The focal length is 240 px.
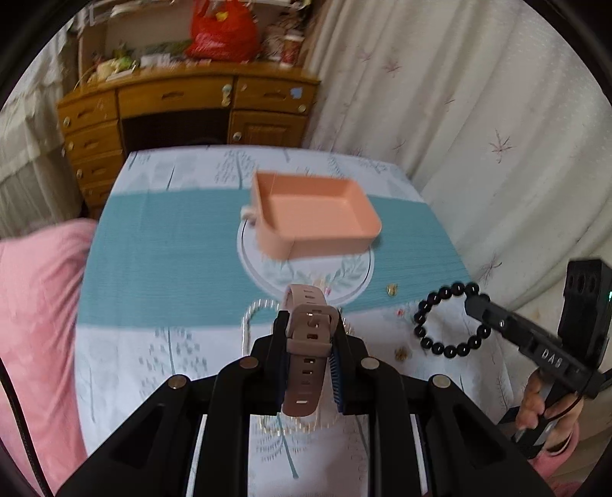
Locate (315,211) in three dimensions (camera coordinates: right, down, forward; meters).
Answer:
(0.018, -0.079, 0.379)

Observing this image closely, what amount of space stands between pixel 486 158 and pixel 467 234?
0.562 feet

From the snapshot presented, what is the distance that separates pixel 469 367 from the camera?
0.932ft

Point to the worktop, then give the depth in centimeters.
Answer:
(153,268), 25.3 centimeters

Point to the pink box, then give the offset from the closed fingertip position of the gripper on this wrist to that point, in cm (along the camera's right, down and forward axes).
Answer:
(317, 214), offset (2.1, -10.7, 24.6)

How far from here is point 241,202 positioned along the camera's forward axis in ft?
1.16

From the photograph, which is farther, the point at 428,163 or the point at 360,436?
the point at 428,163

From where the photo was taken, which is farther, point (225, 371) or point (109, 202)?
point (109, 202)

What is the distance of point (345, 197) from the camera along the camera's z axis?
1.345 feet

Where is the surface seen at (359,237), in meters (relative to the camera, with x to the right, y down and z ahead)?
(0.074, -0.030, 0.309)

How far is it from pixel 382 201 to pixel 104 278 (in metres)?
0.50

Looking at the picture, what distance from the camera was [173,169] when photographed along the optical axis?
1.175ft

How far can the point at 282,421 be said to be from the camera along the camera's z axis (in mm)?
200

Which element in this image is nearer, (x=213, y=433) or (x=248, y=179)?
(x=213, y=433)

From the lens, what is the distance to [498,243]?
357 mm

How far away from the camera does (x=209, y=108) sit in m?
0.75

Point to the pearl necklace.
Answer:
(246, 323)

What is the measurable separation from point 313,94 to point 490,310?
3.287 ft

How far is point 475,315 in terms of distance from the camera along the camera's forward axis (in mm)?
160

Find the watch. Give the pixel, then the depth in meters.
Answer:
(308,355), 0.093 meters

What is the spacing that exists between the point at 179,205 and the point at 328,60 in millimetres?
887
